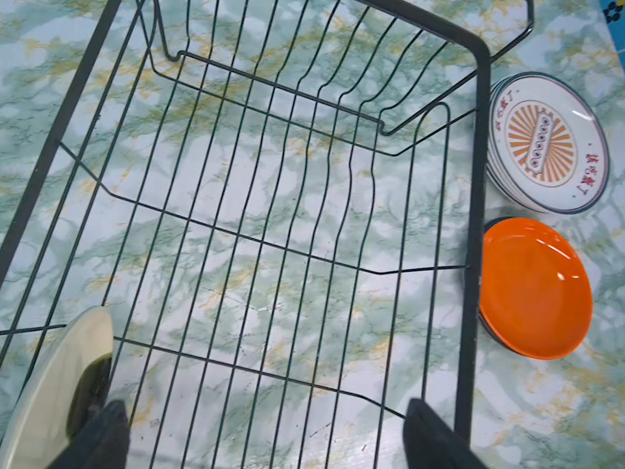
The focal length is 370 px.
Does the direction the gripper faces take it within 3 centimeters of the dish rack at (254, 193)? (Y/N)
N
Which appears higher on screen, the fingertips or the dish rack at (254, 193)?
the dish rack at (254, 193)
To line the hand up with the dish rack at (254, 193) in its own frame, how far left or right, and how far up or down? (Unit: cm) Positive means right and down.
(-0.6, 8.1)
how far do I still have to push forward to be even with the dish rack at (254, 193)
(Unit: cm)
31.0
